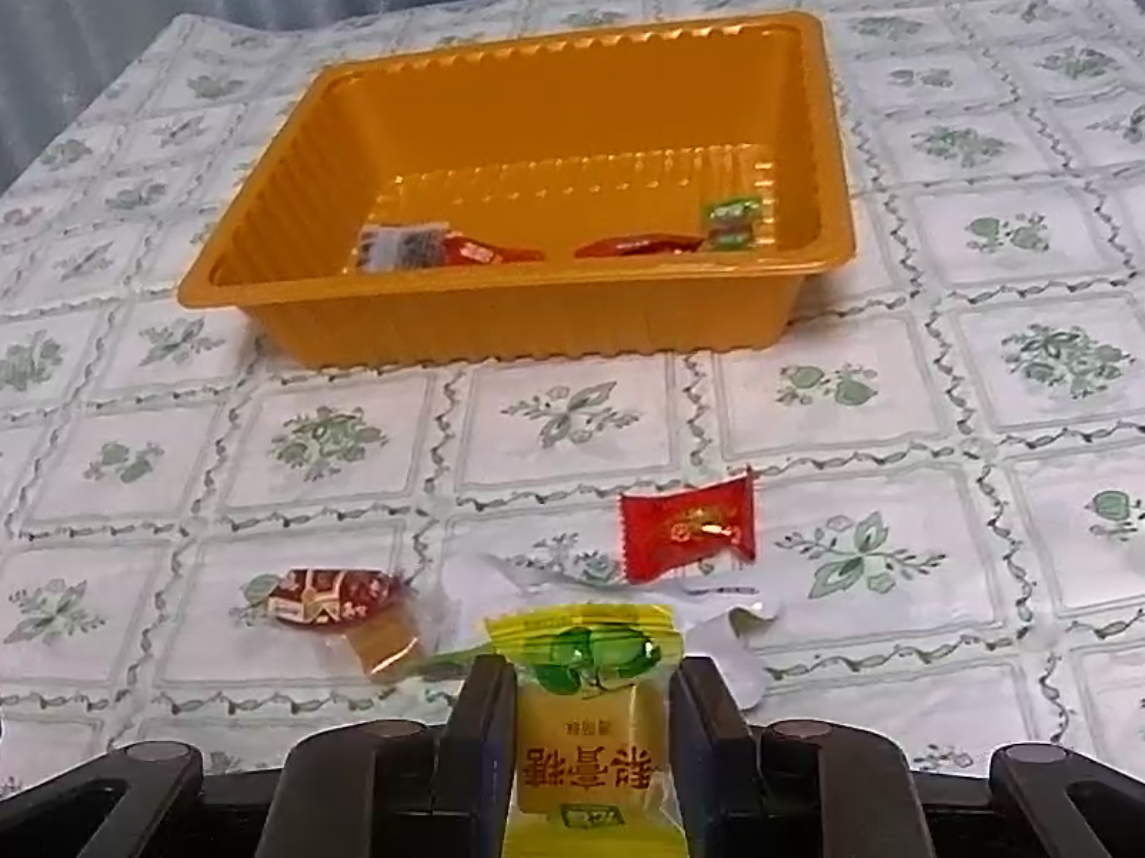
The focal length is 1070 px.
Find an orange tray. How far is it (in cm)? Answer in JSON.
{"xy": [550, 144], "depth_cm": 56.1}
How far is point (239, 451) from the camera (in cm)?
44.0
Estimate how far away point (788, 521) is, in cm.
35.9
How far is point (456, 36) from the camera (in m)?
0.771
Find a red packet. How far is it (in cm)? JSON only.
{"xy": [668, 531], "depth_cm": 35.1}
